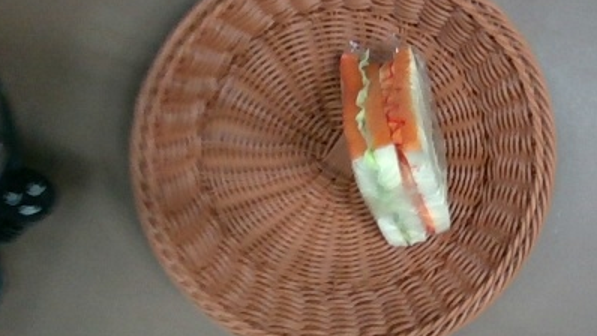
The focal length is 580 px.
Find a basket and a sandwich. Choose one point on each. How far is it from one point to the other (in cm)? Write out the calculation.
Basket: at (197, 197), depth ≈ 43.0 cm
Sandwich: at (392, 146), depth ≈ 32.3 cm
Difference in the image plane ≈ 14.4 cm
Depth difference = 43.0 - 32.3 = 10.7 cm
Distance = √(difference in the image plane² + depth difference²) = √(14.4² + 10.7²) = 17.9 cm
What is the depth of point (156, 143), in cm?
39.6
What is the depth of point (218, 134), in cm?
42.8
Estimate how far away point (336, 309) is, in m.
0.448
